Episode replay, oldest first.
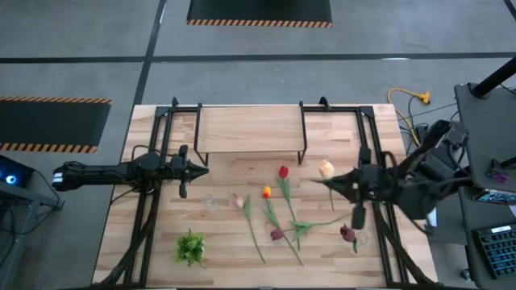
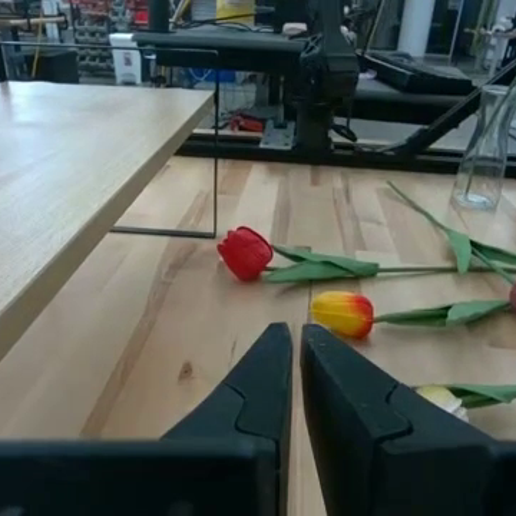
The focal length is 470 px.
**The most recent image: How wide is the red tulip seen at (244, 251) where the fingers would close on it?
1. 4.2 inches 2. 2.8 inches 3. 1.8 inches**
3

